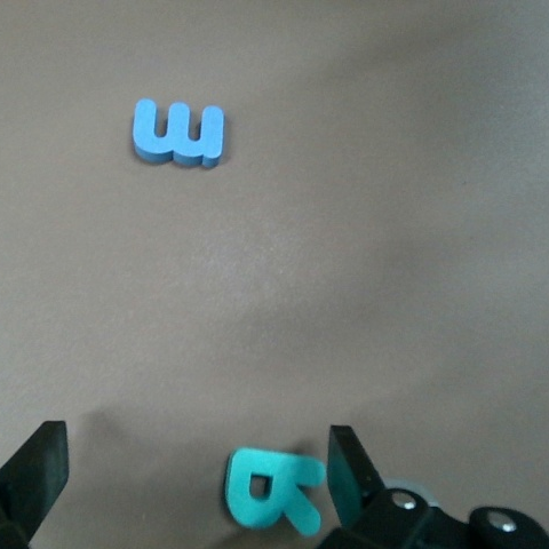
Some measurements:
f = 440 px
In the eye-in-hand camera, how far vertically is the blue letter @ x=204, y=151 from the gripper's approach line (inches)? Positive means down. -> -4.4
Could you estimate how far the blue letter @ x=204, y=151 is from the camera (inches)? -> 7.0
